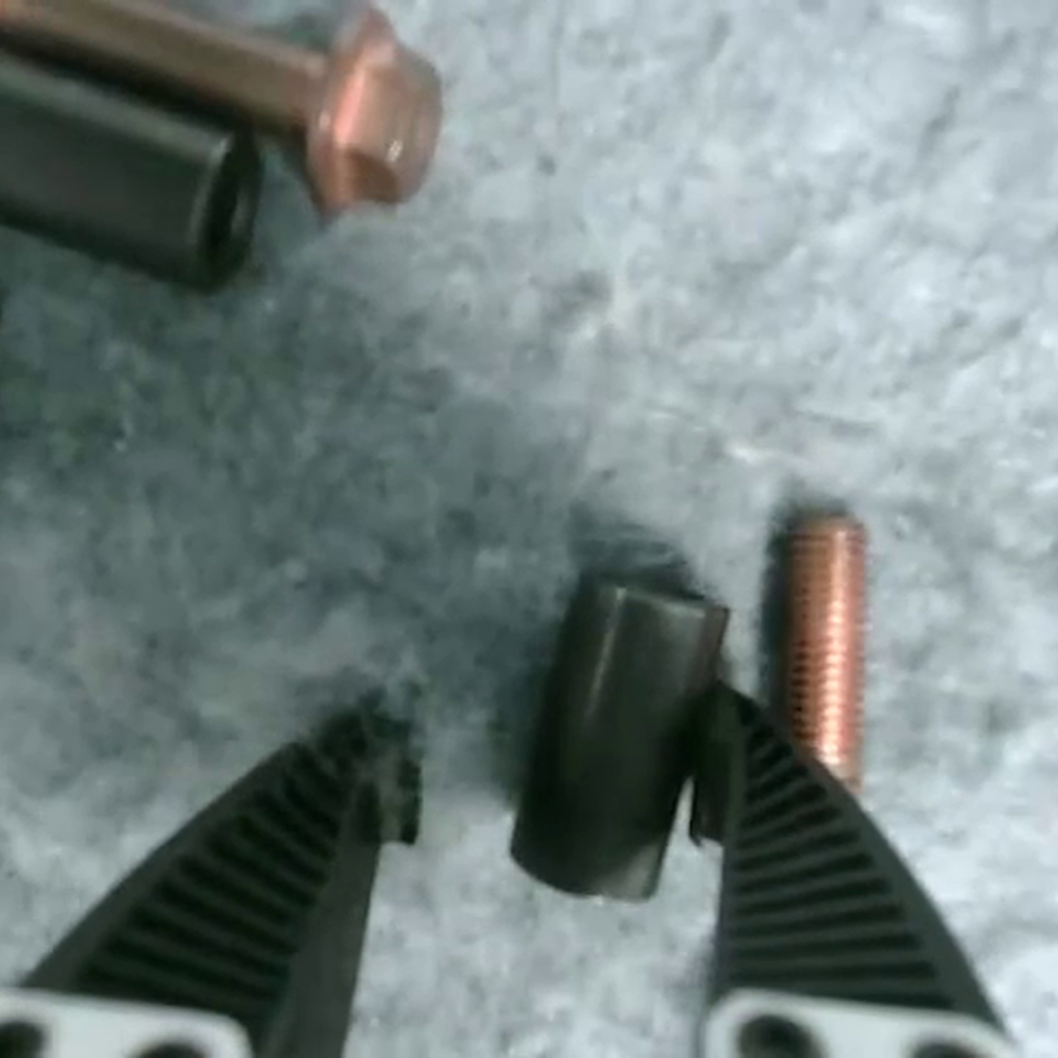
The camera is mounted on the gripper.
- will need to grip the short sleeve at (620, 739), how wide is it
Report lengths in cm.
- roughly 1.7 cm
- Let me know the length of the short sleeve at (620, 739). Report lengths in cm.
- roughly 3.3 cm
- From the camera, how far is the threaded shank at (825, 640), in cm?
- roughly 11.4 cm
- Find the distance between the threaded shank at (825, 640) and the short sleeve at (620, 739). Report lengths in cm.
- roughly 2.8 cm
